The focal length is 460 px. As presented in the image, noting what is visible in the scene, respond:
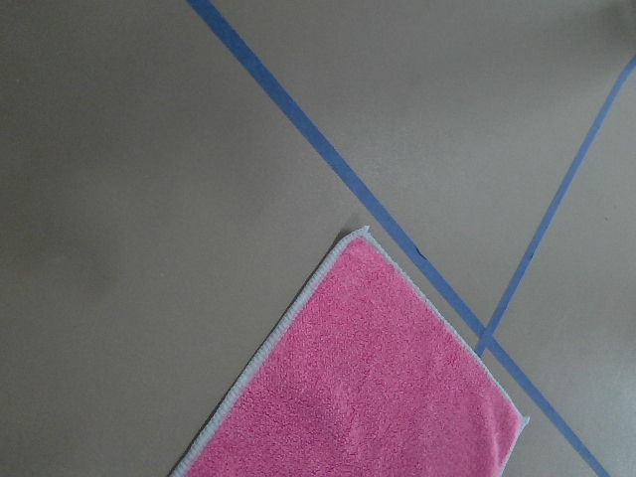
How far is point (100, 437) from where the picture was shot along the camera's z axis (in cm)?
21.8

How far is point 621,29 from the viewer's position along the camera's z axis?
1.476 feet

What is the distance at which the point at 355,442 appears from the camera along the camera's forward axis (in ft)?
0.944

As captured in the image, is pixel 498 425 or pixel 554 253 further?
pixel 554 253

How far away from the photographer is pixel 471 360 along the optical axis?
13.59 inches

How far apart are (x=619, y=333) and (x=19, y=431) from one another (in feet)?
1.667

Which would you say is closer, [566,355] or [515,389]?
[515,389]

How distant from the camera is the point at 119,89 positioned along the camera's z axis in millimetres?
218

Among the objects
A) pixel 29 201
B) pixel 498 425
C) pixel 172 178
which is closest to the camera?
pixel 29 201

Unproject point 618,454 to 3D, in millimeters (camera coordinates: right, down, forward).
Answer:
(308, 220, 470)

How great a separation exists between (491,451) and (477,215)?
7.19 inches

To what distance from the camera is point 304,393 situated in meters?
0.269

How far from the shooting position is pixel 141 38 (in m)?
0.222

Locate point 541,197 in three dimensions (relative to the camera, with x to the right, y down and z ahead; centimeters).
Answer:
(18.9, -3.7, 39.0)

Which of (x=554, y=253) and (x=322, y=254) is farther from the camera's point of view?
(x=554, y=253)

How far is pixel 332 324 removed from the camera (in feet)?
0.922

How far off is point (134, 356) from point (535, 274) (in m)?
0.318

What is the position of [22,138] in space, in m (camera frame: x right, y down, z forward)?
(-0.128, -0.044, 0.198)

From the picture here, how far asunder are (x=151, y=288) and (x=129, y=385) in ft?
0.156

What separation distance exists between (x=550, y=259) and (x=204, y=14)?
0.332 meters

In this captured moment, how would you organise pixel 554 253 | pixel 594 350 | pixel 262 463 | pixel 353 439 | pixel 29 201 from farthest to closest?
pixel 594 350
pixel 554 253
pixel 353 439
pixel 262 463
pixel 29 201

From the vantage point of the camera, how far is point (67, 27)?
20.6 centimetres

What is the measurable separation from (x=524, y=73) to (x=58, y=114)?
339mm
